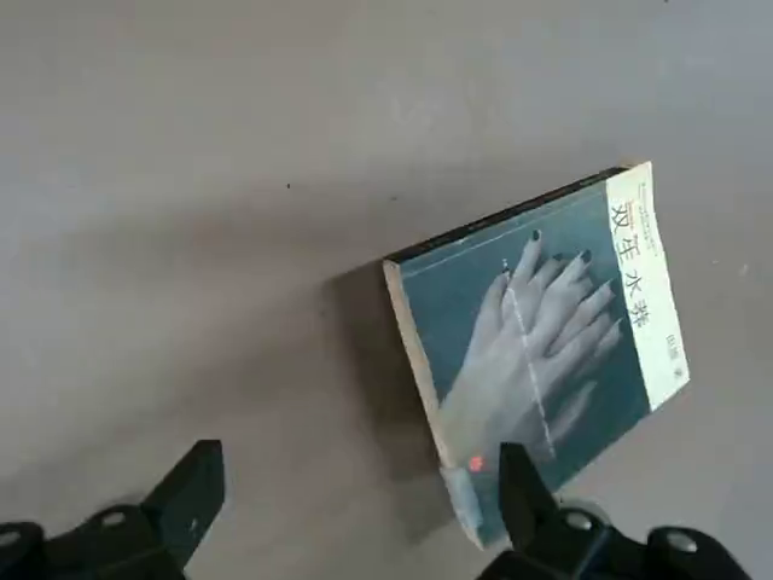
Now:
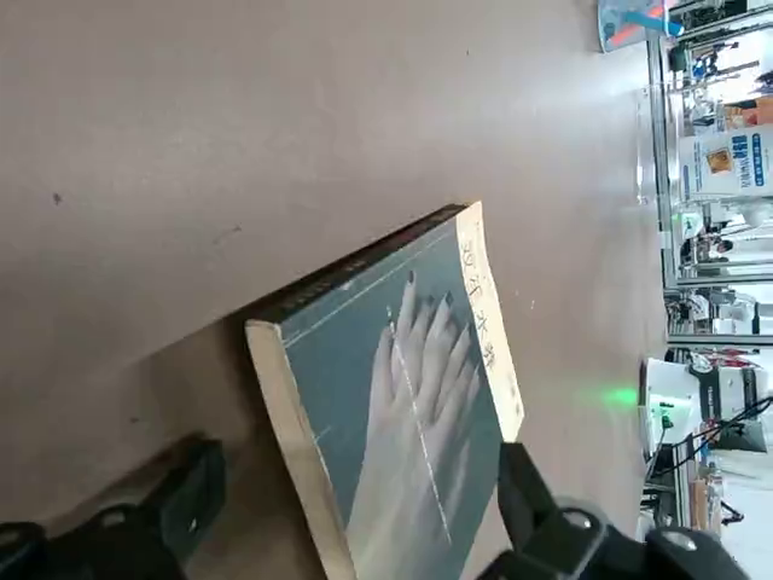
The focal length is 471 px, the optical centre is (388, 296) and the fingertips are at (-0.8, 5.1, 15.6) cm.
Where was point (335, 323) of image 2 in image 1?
[446, 267]
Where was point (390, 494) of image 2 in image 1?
[485, 402]
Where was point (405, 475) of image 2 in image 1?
[504, 390]
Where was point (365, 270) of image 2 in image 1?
[482, 229]
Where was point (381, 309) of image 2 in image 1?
[496, 261]
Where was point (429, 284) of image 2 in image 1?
[561, 242]
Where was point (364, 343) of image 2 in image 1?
[475, 284]
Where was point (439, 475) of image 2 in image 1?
[548, 400]
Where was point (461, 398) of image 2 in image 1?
[590, 344]
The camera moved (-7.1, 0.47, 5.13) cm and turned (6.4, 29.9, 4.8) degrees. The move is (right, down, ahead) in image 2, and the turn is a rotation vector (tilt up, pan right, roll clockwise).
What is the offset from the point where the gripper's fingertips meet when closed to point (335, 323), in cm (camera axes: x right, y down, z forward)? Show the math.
Match in image 1: (446, 267)
Lens distortion: small
With the camera's turn undone = (446, 267) rotated by (-6.4, -29.9, -4.8) degrees = (189, 327)
Disparity in x = 189 - 335 = -146 px
Pixels from centre = 189 - 388 = -199 px
Depth = (focal length * move right - pixels from centre * move ahead) / disparity = (471 * (-7.1) - (-199) * 5.13) / (-146) = (-3344.1 - (-1020.87)) / (-146) = -2323.23 / (-146) = 15.9 cm
Right of the camera = (x - centre x) * depth / focal length = (335 - 388) * 15.9 / 471 = -1.8 cm
Down from the camera = (y - centre y) * depth / focal length = (323 - 296) * 15.9 / 471 = 0.9 cm
Offset = (right, down, depth) - fingertips = (-1.8, 0.9, 15.9) - (-0.8, 5.1, 15.6) = (-1.0, -4.2, 0.3) cm
Between the fingers? no
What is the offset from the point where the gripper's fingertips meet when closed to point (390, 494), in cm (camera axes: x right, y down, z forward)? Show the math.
Match in image 1: (485, 402)
Lens distortion: small
With the camera's turn undone = (485, 402) rotated by (-6.4, -29.9, -4.8) degrees = (243, 465)
Disparity in x = 243 - 390 = -147 px
Pixels from centre = 243 - 388 = -145 px
Depth = (focal length * move right - pixels from centre * move ahead) / disparity = (471 * (-7.1) - (-145) * 5.13) / (-147) = (-3344.1 - (-743.85)) / (-147) = -2600.25 / (-147) = 17.7 cm
Right of the camera = (x - centre x) * depth / focal length = (390 - 388) * 17.7 / 471 = 0.1 cm
Down from the camera = (y - centre y) * depth / focal length = (494 - 296) * 17.7 / 471 = 7.4 cm
Offset = (right, down, depth) - fingertips = (0.1, 7.4, 17.7) - (-0.8, 5.1, 15.6) = (0.9, 2.3, 2.1) cm
Between the fingers? no
